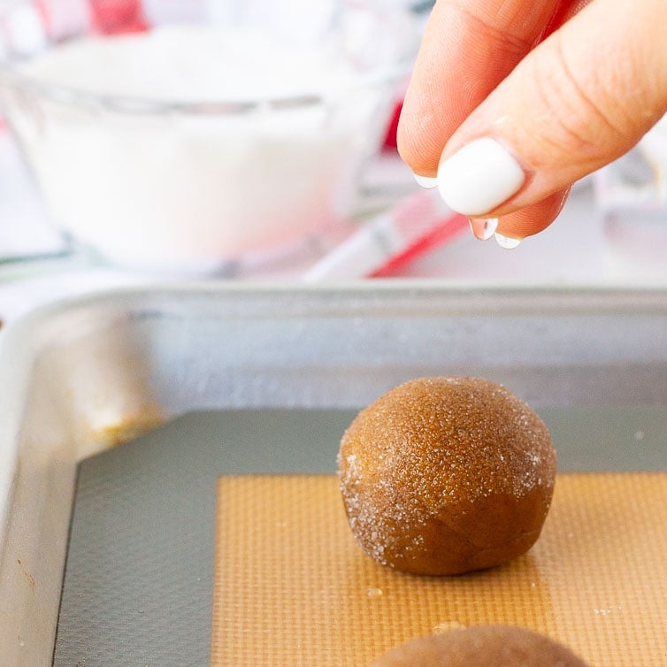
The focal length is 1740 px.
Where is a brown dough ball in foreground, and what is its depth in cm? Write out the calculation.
Pixel: (448, 477)
Edge pixels: (341, 489), (555, 462)
Apparent span = sqrt((555 - 341)**2 + (489 - 462)**2) = 216 px
True span ~ 3.4 cm
Depth = focal length * true span / apparent span = 1740 * 3.4 / 216 = 27.4 cm
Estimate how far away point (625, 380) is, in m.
0.327
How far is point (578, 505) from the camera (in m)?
0.298
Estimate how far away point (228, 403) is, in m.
0.320
